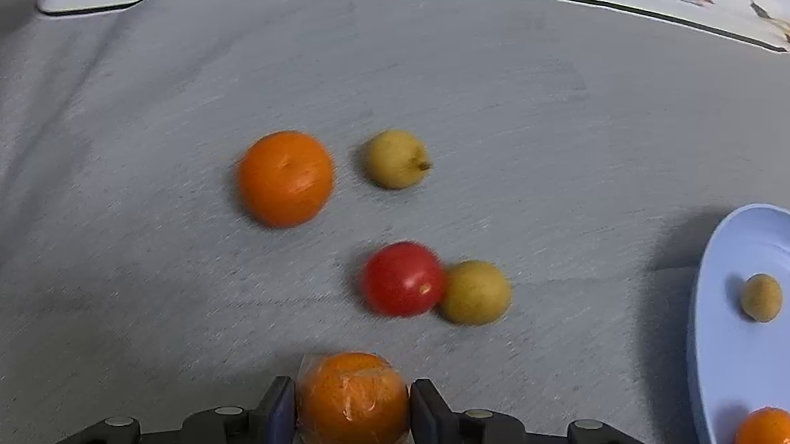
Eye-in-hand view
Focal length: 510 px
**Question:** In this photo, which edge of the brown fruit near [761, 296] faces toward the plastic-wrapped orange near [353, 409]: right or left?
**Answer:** left

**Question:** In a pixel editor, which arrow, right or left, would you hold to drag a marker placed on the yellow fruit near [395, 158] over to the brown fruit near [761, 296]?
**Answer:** right

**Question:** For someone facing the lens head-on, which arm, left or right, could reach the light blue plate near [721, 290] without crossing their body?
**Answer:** left

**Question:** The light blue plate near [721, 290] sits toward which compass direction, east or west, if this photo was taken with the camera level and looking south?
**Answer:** west

